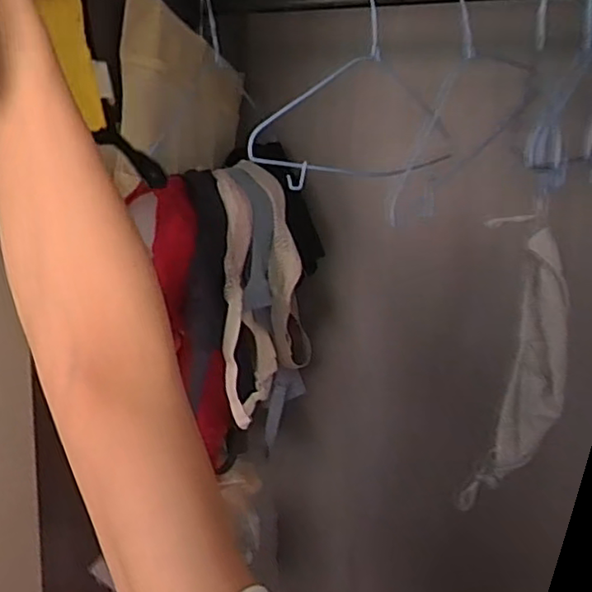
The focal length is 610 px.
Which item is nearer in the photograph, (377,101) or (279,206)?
(279,206)

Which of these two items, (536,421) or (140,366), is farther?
(536,421)

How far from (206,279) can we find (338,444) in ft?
1.714

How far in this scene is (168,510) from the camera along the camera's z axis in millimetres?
294

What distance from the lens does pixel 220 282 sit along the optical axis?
0.613 metres

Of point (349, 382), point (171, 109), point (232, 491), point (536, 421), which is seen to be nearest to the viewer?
point (536, 421)

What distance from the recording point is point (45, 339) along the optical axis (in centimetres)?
34.0

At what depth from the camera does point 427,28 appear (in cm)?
79.4

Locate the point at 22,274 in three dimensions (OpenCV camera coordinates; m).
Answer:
(-0.154, -0.012, 0.346)

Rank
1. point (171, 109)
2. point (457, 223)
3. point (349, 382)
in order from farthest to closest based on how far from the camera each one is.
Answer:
point (349, 382), point (457, 223), point (171, 109)

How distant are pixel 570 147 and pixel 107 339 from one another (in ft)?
1.394

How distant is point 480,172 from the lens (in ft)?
2.882

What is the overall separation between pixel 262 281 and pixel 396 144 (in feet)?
1.337

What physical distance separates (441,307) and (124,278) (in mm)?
744

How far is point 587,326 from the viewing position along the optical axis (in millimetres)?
969

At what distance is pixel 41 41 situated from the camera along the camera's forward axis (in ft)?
1.187

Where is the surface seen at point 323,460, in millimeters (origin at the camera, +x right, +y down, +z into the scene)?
(46, 276, 1030)

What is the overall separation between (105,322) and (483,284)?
0.675 meters

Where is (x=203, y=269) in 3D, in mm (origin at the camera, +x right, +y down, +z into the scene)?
(-89, -26, 588)

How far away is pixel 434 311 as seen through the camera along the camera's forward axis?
101.8 centimetres

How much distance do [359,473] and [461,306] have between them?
0.323 metres

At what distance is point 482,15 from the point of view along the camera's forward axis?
78.2 centimetres

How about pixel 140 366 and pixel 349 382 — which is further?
pixel 349 382
